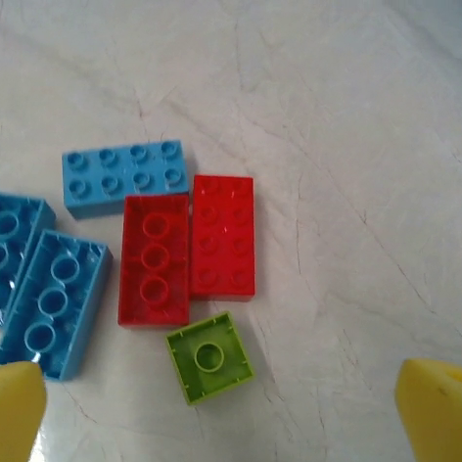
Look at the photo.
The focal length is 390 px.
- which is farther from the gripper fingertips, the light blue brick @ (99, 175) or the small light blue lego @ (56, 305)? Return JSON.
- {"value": "light blue brick"}
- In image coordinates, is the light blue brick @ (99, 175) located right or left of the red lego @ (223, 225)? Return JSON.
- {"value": "left"}
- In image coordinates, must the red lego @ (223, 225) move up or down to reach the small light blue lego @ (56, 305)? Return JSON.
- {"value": "down"}
